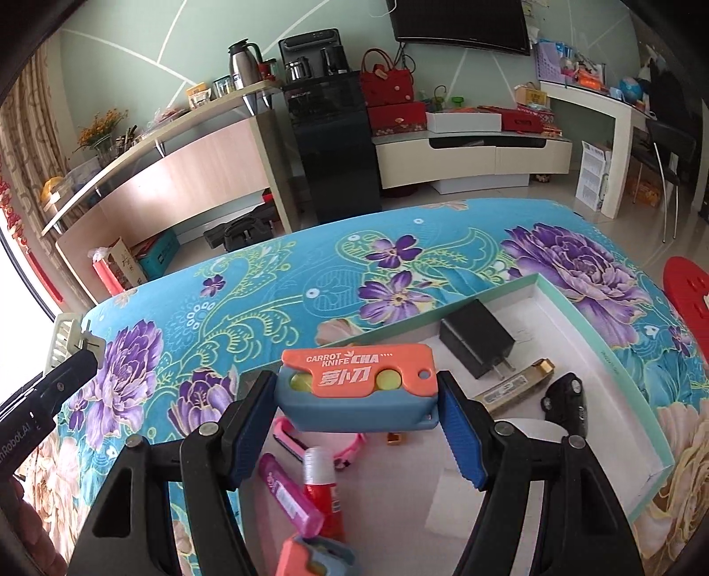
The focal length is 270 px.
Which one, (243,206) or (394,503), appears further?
(243,206)

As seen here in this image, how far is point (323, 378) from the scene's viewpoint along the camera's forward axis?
0.109 m

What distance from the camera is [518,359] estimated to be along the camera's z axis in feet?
0.634

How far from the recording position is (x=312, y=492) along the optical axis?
130mm

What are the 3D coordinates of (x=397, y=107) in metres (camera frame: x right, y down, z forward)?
(0.220, -0.987, 1.085)

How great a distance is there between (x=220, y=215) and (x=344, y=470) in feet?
5.493

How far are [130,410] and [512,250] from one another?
0.498 m

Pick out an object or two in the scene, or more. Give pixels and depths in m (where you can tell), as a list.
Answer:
- gold-capped stick (518, 387): 0.159 m
- red-and-white tube (320, 492): 0.130 m
- red stool (686, 283)
- open box (619, 428)
- clip (67, 338)
- black toy car (567, 404): 0.130 m

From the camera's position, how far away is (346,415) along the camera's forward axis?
104 mm

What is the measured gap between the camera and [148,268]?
4.055 feet

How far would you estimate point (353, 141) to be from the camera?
1023mm

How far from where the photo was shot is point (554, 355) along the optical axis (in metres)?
0.185

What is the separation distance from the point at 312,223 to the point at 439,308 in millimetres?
1201

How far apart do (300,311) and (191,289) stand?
197 mm

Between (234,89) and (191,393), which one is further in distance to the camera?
(234,89)

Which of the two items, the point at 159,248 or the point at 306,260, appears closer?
the point at 306,260

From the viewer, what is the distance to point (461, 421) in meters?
0.080

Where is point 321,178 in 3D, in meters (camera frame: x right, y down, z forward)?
(-0.143, -0.570, 1.126)
